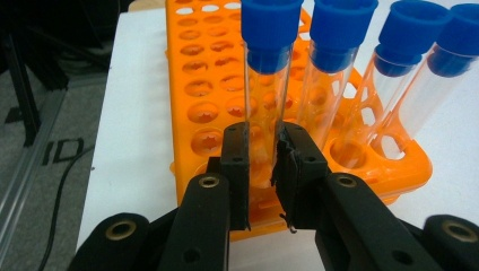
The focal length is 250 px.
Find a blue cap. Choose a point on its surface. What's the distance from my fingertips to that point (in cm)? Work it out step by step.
Where the fingertips would meet: at (260, 152), depth ≈ 11.4 cm
Blue cap: at (270, 16), depth ≈ 5.5 cm
Ahead = object depth - fingertip depth = 5.5 - 11.4 = -5.9 cm
Right of the fingertips ≈ -0.3 cm
Down from the fingertips ≈ -3.4 cm
Total distance = √(ahead² + right² + down²) = √((-5.9)² + (-0.3)² + (-3.4)²) = 6.8 cm
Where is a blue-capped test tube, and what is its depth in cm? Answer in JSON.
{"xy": [418, 18], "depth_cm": 7.3}
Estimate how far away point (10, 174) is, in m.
0.903
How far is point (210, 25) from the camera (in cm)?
20.9
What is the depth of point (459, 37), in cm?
7.9
